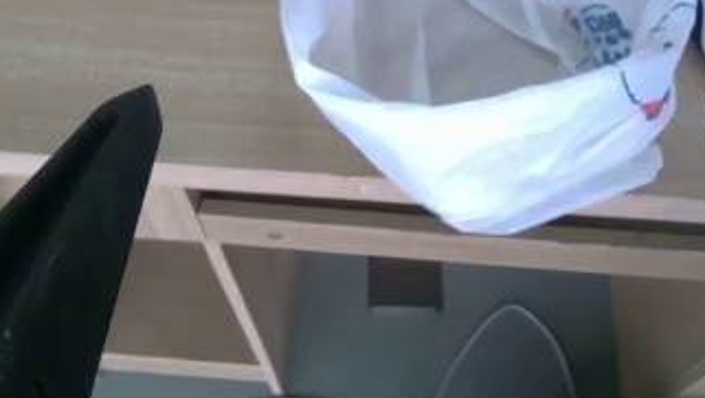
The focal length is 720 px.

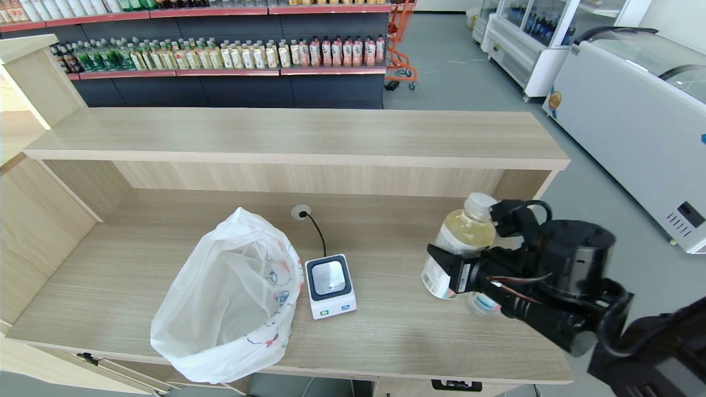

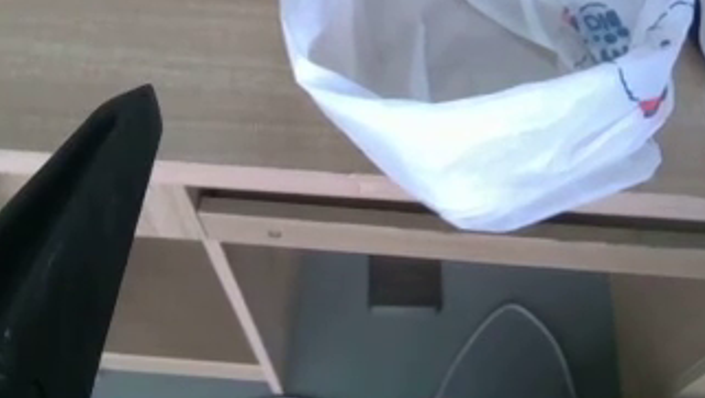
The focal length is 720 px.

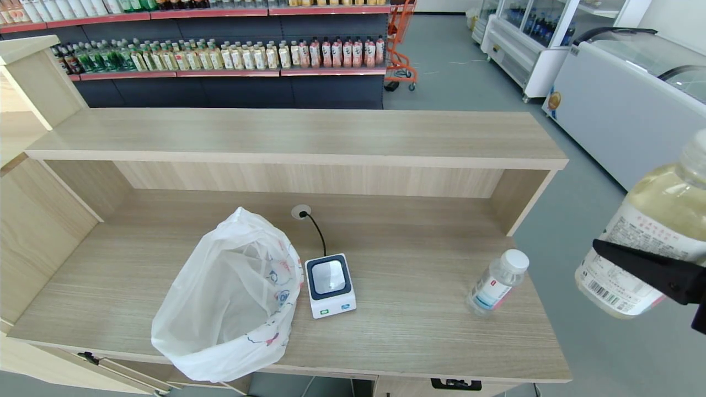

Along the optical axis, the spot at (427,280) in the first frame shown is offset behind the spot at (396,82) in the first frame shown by 65.3 centimetres.
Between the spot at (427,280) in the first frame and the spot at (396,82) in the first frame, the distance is 68.5 centimetres.
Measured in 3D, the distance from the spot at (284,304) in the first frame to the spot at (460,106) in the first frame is 67.1 centimetres.
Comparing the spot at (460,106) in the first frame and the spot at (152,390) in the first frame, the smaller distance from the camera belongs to the spot at (460,106) in the first frame.
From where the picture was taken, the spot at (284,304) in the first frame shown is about 95.0 centimetres away.
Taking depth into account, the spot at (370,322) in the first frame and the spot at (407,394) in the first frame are 11.3 centimetres apart.
